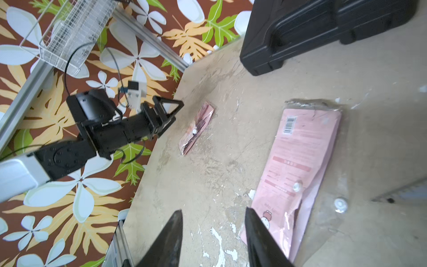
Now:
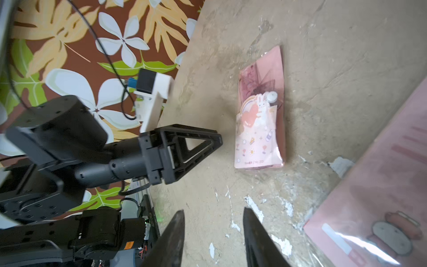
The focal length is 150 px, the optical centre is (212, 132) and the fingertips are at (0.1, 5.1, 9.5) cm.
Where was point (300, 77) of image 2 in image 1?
[232, 146]
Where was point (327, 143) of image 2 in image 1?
[246, 182]
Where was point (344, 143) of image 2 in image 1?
[252, 181]
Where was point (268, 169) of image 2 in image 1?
[221, 206]
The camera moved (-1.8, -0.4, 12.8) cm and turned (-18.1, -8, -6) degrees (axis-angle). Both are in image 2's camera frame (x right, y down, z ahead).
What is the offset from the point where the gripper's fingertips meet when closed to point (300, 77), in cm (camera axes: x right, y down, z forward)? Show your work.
Same point in image 1: (232, 146)
Lens distortion: small
Without the rotation = (232, 146) rotated by (18.1, 8, 6) degrees = (255, 101)
Disparity in x = 255 - 300 = -45 px
Pixels from centre = 255 - 212 = 43 px
Depth = (focal length * move right - pixels from centre * move ahead) / disparity = (150 * (-1.8) - 43 * 12.8) / (-45) = (-270 - 550.4) / (-45) = -820.4 / (-45) = 18.2 cm
Right of the camera: about 10.7 cm
Down from the camera: about -6.2 cm
Offset = (right, down, depth) - fingertips = (10.7, -6.2, 18.2) - (0.1, 5.1, 9.5) = (10.6, -11.3, 8.7) cm
Would the fingertips close on that exact spot? no
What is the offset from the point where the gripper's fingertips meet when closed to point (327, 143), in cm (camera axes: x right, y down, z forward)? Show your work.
Same point in image 1: (246, 182)
Lens distortion: small
Without the rotation = (246, 182) rotated by (18.1, 8, 6) degrees = (263, 138)
Disparity in x = 263 - 327 = -64 px
Pixels from centre = 263 - 212 = 51 px
Depth = (focal length * move right - pixels from centre * move ahead) / disparity = (150 * (-1.8) - 51 * 12.8) / (-64) = (-270 - 652.8) / (-64) = -922.8 / (-64) = 14.4 cm
Right of the camera: about 11.1 cm
Down from the camera: about 0.9 cm
Offset = (right, down, depth) - fingertips = (11.1, 0.9, 14.4) - (0.1, 5.1, 9.5) = (11.0, -4.2, 4.9) cm
Would the fingertips close on that exact spot? no
